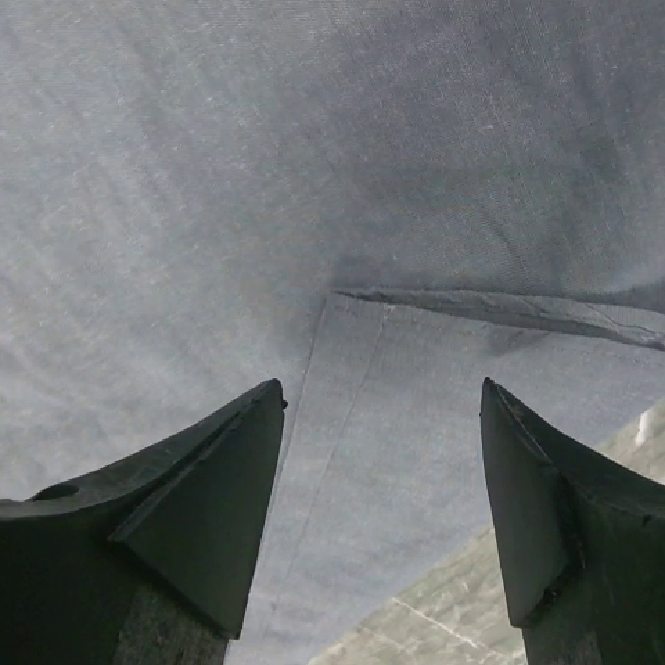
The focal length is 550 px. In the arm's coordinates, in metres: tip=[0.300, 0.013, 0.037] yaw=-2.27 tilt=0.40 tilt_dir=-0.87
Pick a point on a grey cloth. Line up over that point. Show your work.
Grey cloth: at (173, 172)
Spot straight below the gripper: (377, 349)
Offset right in the image: about -0.051 m
Offset up in the image: about 0.056 m
Image right, in the arm's axes = (cos(yaw), sin(yaw)) = (cos(-2.27), sin(-2.27)) = (-0.644, -0.765)
Image up, in the arm's axes = (-sin(yaw), cos(yaw)) = (0.765, -0.644)
Move = offset right * image right + offset up * image up = -0.051 * (-0.644, -0.765) + 0.056 * (0.765, -0.644) = (0.076, 0.003) m
Goal = tip + move = (0.300, 0.013) + (0.076, 0.003) = (0.376, 0.016) m
Length of the move = sqrt(0.076^2 + 0.003^2) = 0.076 m
Lined up before the move (within 0.02 m)? 0.076 >= 0.02, so no
